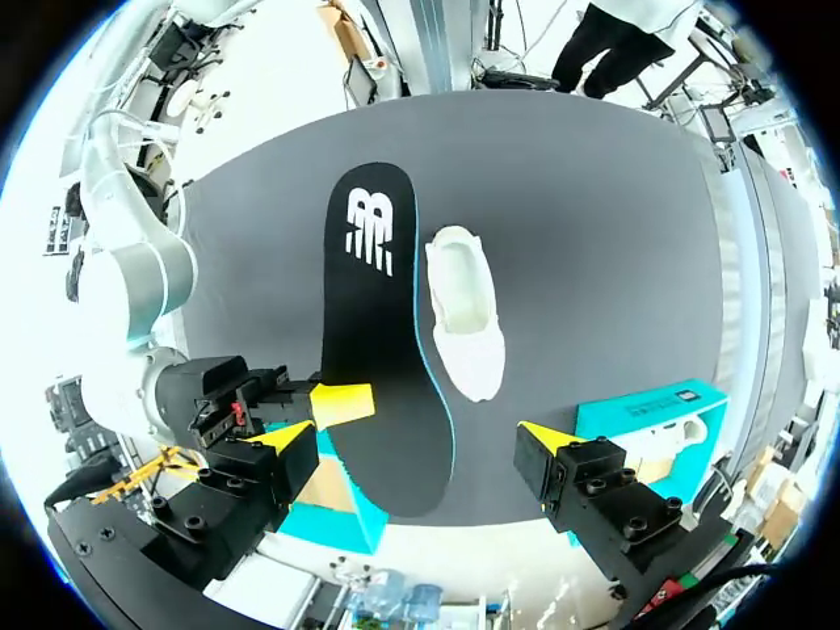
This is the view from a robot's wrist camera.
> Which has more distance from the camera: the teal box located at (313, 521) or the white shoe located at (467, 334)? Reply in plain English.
Comparing how far the white shoe located at (467, 334) and the teal box located at (313, 521) are from the camera, the farther is the teal box.
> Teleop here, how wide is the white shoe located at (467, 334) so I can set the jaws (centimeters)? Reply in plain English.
Measured across, the white shoe located at (467, 334) comes to 8.1 cm.
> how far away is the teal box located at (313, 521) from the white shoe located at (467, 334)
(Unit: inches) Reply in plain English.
The distance of the white shoe located at (467, 334) from the teal box located at (313, 521) is about 24.8 in.
